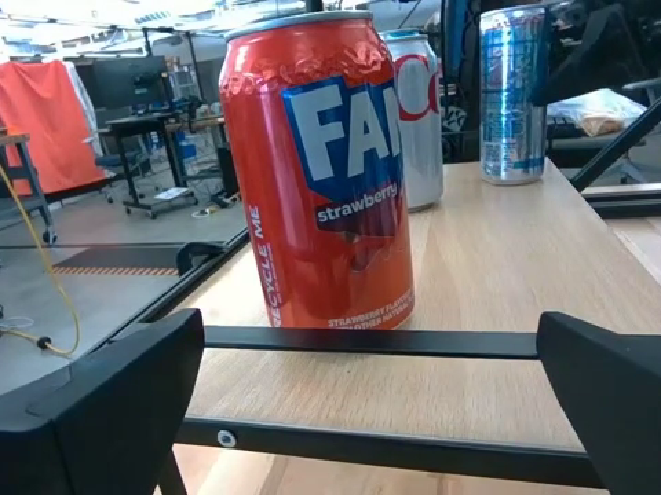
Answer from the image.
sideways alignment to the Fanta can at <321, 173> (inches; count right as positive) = -0.6
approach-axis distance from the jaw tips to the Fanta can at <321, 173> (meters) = 0.079
